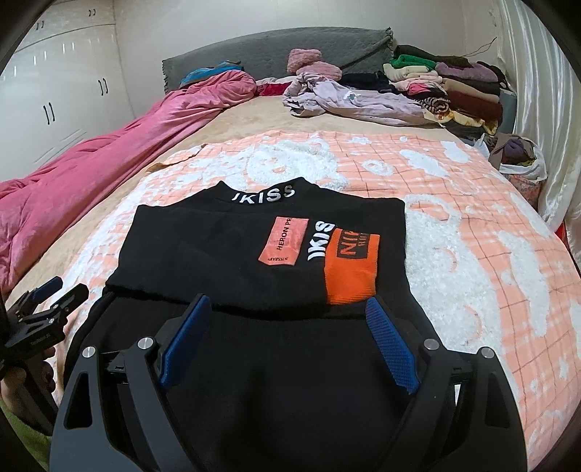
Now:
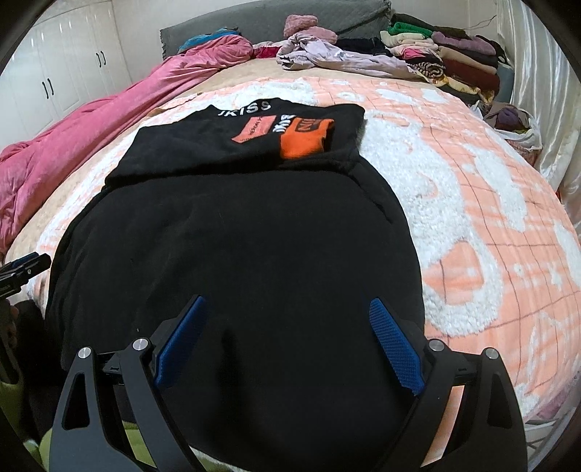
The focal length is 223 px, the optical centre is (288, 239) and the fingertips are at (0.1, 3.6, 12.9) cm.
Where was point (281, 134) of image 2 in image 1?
[323, 268]
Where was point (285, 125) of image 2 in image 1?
[323, 243]
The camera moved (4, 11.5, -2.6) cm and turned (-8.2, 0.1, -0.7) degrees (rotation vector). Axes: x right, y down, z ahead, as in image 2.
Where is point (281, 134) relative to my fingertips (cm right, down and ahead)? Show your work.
Same point in image 1: (323, 268)
Lens distortion: too large to triangulate
Depth by eye ≈ 23.3 cm
Right of the camera ≈ -0.8 cm
Down from the camera ≈ -11.8 cm
Offset = (right, down, depth) - fingertips = (-0.8, -11.8, 23.3) - (0.1, 3.6, 12.9) = (-0.9, -15.4, 10.4) cm
Between the fingers? no
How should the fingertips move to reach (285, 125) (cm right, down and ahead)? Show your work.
Same point in image 1: (323, 243)
Lens distortion: too large to triangulate
Depth by eye ≈ 25.4 cm
Right of the camera ≈ -0.5 cm
Down from the camera ≈ -14.2 cm
Offset = (right, down, depth) - fingertips = (-0.5, -14.2, 25.4) - (0.1, 3.6, 12.9) = (-0.6, -17.8, 12.5) cm
Between the fingers? no
